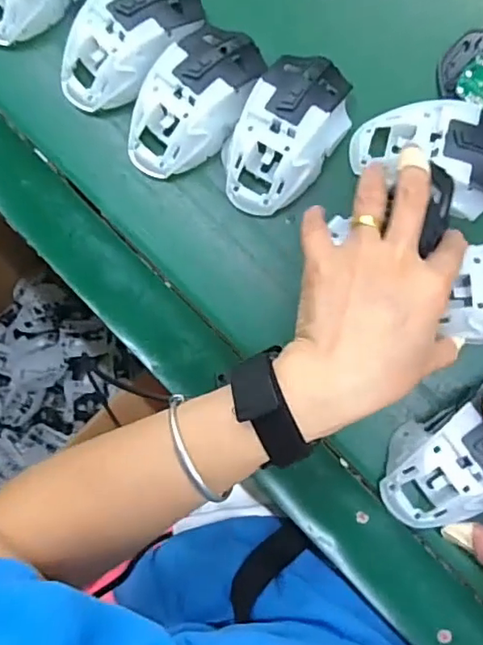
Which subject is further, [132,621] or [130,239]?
[130,239]

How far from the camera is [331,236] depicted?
0.332 meters

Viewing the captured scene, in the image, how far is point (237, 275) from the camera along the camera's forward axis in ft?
1.296

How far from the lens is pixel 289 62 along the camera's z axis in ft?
1.302

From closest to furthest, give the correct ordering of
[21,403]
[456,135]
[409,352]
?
[409,352] < [456,135] < [21,403]

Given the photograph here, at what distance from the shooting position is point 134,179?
40.9 cm

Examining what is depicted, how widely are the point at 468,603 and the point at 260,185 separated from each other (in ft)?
1.008

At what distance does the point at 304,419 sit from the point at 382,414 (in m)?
0.106

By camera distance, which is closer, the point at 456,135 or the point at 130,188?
the point at 456,135

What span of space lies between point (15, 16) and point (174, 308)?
0.804 ft

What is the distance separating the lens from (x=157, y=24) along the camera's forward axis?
0.396 m

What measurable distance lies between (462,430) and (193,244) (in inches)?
8.48

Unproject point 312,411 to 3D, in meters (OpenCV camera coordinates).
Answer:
(0.036, 0.045, 0.284)

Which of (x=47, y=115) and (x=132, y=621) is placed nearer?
(x=132, y=621)

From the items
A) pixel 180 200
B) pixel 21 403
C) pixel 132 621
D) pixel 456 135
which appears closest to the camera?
pixel 132 621

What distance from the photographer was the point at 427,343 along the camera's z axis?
298 millimetres

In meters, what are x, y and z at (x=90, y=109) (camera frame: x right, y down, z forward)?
(-0.109, -0.154, 0.416)

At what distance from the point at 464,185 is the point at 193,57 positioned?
0.197m

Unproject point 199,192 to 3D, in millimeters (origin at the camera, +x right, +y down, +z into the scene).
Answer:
(-29, -92, 405)

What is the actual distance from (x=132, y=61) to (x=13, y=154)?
10.9cm

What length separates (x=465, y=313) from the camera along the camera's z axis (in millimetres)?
353

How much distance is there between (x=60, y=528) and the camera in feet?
0.902

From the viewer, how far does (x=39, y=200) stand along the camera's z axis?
41.0 cm
